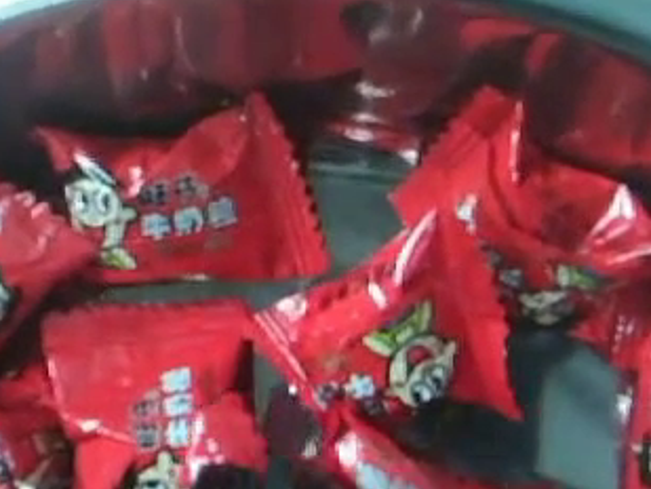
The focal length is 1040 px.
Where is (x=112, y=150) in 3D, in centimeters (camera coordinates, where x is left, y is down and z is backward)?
(3.0, -1.3, -14.6)

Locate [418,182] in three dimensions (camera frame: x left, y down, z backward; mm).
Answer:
(-13, -8, -142)

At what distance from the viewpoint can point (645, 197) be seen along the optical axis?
13.8 centimetres

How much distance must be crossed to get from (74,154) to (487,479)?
7.5cm

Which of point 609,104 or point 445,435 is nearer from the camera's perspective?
point 609,104

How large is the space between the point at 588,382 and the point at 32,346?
0.266 feet

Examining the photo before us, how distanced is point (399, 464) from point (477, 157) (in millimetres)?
41

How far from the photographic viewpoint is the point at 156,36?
135 millimetres

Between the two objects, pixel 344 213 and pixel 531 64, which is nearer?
pixel 531 64

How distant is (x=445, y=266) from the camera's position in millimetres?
137

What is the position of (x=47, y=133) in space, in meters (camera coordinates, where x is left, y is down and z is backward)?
(0.039, -0.016, -0.145)

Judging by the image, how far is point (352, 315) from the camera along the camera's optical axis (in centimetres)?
13.7

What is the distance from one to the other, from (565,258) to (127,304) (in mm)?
62

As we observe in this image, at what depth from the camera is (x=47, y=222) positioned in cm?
14.5

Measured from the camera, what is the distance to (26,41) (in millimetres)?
132

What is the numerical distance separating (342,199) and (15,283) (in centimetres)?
4.8

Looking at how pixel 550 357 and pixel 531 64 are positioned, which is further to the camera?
pixel 550 357

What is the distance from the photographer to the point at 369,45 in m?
0.133

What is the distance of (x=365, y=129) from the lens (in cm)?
15.0

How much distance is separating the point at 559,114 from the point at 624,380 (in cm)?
4.1

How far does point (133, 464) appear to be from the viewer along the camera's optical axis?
142 millimetres
